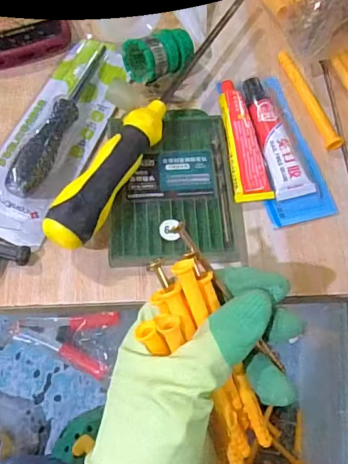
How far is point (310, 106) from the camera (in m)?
0.347
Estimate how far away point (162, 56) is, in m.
0.322
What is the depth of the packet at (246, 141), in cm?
32.6
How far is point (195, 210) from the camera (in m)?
0.309
